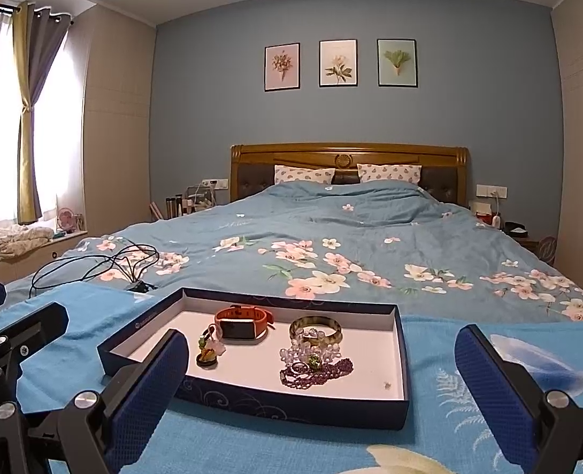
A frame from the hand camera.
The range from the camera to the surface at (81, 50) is 194.8cm.
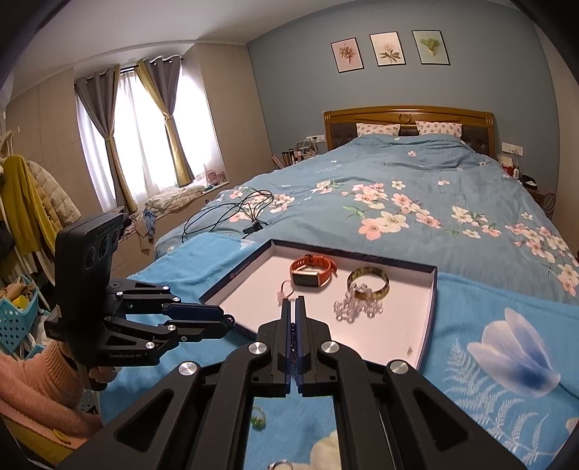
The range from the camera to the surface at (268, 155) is 284.5cm.
